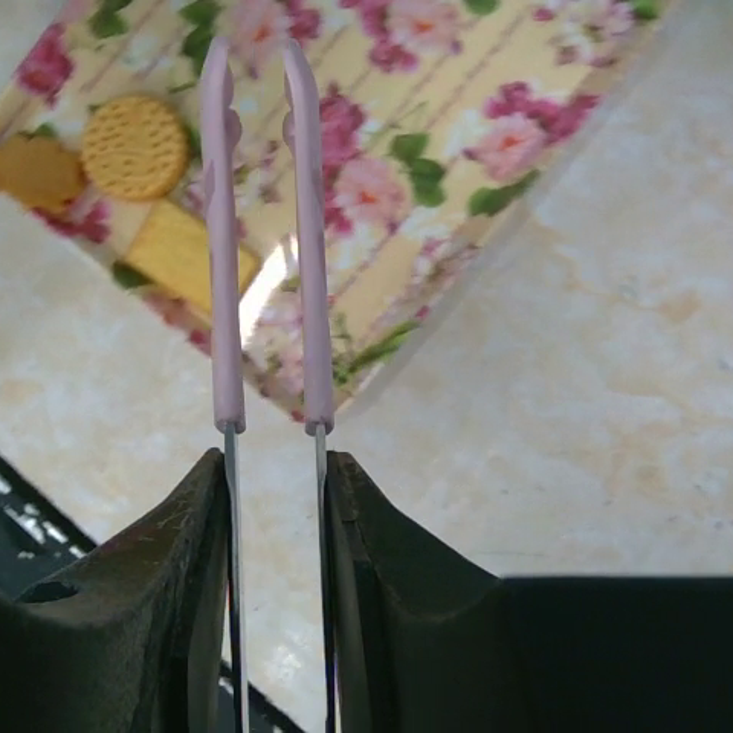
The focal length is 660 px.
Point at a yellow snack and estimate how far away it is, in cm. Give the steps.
Position in the image: (136, 141)
Endpoints: (83, 148), (188, 148)
Apparent span = 188 - 83 = 105 px
Actual span ≈ 4.9 cm
Distance = focal length · actual span / apparent span = 660 · 4.9 / 105 = 30.8 cm
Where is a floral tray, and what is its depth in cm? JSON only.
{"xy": [464, 83], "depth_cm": 30.1}
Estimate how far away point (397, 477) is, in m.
0.320
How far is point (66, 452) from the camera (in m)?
0.325
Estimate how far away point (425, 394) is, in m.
0.317
